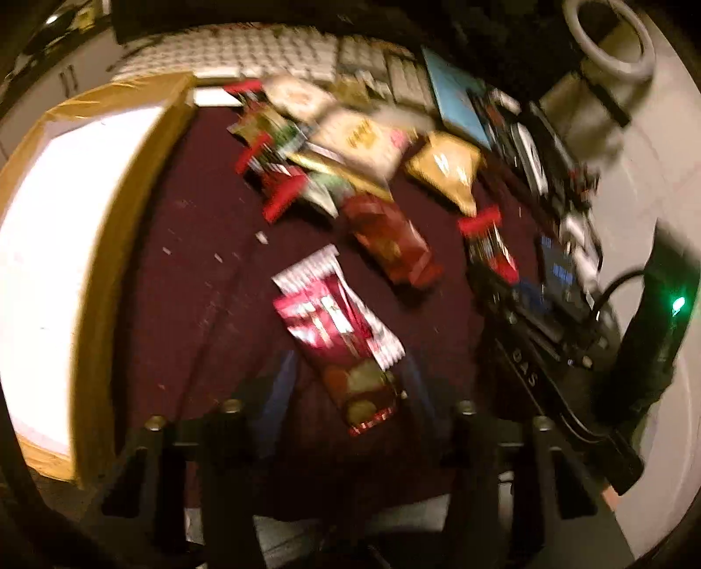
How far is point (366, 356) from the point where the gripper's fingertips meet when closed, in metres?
0.01

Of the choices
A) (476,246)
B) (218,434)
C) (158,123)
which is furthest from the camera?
(476,246)

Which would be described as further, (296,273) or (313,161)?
(313,161)

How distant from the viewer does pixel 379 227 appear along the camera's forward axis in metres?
0.15

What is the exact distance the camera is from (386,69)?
0.809 ft

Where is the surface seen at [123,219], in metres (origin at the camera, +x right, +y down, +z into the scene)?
(-0.128, -0.040, 0.110)

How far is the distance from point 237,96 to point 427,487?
33.1 centimetres

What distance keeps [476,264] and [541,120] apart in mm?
274

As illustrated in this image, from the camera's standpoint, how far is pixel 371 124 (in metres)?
0.20

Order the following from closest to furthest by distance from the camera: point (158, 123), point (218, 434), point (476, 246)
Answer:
point (218, 434) < point (158, 123) < point (476, 246)

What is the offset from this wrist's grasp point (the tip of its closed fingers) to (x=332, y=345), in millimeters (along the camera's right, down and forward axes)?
(-8, -6, 3)

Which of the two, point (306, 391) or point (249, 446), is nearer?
point (249, 446)

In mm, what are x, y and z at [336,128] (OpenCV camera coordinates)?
(-9, -128, 187)

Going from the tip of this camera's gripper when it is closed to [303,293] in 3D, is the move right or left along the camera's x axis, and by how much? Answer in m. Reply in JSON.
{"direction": "left", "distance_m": 0.023}

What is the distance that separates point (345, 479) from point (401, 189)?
8.06 inches

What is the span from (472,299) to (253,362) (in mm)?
151

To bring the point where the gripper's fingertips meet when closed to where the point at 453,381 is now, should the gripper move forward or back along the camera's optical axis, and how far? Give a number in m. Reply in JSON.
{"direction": "forward", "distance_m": 0.022}

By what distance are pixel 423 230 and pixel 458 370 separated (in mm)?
103

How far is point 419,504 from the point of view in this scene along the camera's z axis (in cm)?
11.8

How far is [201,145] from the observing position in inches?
6.75

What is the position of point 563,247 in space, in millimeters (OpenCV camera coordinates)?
(268, -52, 254)

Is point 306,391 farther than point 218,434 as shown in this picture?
Yes

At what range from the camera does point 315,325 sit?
5.32 inches

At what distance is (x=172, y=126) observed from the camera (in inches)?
5.80

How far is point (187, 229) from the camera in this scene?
0.474ft

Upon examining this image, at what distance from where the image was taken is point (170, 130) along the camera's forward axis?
5.74 inches

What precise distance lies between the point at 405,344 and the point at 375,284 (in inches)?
1.60
